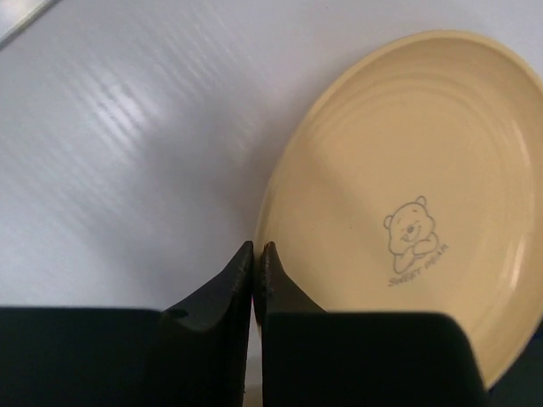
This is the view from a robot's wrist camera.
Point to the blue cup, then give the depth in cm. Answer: no blue cup in view
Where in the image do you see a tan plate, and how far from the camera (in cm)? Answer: x=414, y=171, 18.5 centimetres
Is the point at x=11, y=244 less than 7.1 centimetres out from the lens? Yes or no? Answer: no
